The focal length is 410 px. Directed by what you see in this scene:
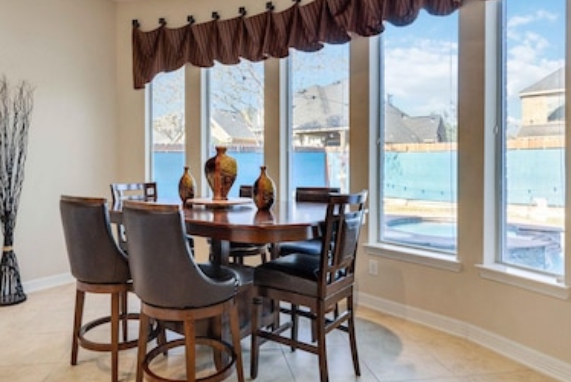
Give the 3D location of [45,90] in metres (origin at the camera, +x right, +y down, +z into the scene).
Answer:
(-2.21, -0.92, 3.55)

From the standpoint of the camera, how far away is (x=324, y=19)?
10.4 ft

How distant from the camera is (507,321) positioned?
8.15 ft

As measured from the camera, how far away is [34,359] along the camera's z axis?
229 centimetres

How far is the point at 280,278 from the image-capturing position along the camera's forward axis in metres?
2.08

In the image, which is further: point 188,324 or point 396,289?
point 396,289

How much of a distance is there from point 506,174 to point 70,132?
3651 millimetres

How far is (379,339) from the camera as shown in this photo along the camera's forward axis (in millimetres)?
2673

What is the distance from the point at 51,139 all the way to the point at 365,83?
2.85 meters

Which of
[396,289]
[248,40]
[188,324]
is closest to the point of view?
[188,324]

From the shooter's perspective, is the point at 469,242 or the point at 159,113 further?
the point at 159,113

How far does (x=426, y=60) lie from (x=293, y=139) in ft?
4.20

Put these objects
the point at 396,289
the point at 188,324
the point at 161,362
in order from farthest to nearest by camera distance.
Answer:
the point at 396,289 → the point at 161,362 → the point at 188,324

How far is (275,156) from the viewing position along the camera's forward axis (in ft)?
12.2

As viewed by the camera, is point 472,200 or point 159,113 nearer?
point 472,200

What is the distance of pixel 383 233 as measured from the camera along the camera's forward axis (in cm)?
327

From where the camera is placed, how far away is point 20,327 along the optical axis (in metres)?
2.73

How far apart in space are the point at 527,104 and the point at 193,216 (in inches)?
78.7

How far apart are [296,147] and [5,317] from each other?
105 inches

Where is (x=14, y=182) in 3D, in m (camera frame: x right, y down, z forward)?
(-2.29, -0.08, 3.28)

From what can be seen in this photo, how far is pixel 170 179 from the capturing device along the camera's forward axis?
14.0ft

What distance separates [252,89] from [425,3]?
1.76 metres

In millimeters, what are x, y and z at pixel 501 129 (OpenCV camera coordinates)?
(1293, -382, 2565)
